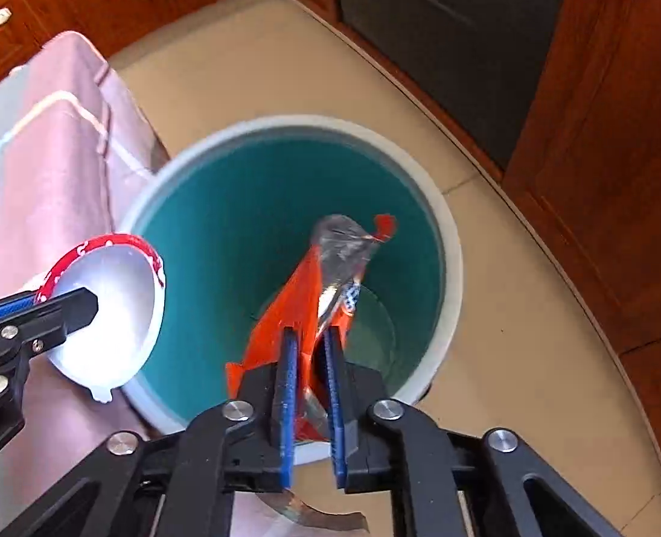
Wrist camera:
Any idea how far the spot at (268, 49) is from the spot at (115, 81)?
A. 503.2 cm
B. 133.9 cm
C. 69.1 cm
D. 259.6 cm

C. 69.1 cm

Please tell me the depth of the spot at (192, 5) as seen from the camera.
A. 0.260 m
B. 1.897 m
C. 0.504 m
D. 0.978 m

D. 0.978 m

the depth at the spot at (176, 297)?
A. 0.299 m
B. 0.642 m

A. 0.299 m

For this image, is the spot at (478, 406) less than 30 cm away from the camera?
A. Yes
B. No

B. No

